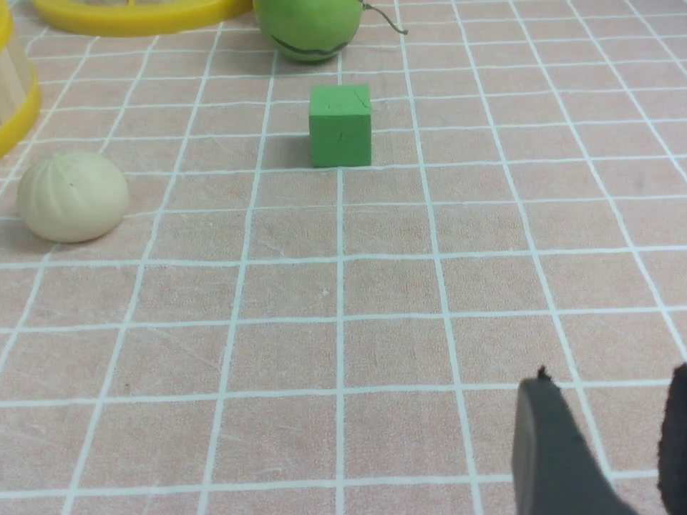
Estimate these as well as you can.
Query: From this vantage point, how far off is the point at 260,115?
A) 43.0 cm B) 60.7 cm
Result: A
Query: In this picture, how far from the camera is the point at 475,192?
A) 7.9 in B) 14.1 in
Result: B
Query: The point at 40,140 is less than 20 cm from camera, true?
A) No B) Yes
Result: A
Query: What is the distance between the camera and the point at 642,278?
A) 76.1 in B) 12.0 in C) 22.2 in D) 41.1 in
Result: B
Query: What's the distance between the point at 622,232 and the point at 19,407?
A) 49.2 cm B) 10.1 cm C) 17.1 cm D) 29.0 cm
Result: D
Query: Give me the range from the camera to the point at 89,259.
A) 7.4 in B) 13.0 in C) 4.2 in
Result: B
